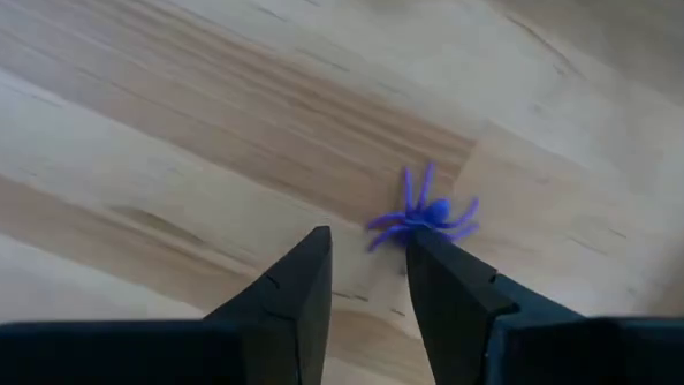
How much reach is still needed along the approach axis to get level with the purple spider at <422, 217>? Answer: About 0.7 centimeters.
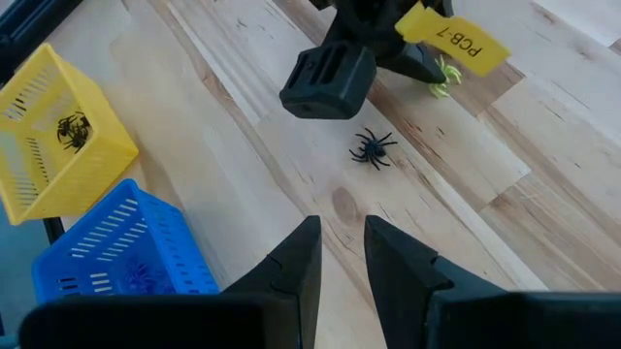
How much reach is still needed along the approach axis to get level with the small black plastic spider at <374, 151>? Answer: About 13.0 centimeters.
